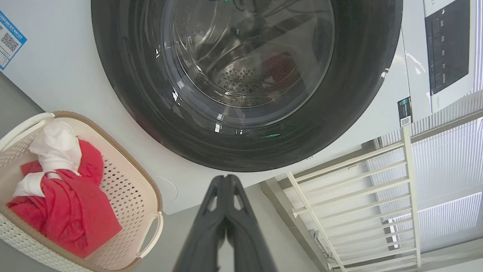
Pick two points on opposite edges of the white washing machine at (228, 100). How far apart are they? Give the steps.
Actual size ~ 90.7 cm
Edges: (32, 100), (455, 100)
Size in pixels = 455 - 32 = 423 px
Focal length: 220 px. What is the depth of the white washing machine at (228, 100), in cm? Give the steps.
Distance from the camera = focal length * actual size / size in pixels = 220 * 90.7 / 423 = 47.2 cm
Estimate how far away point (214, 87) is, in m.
0.469
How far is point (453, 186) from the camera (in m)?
1.846
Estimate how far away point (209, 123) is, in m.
0.479
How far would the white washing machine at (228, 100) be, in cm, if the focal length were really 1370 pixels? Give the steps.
Distance from the camera = focal length * actual size / size in pixels = 1370 * 90.7 / 423 = 293.8 cm
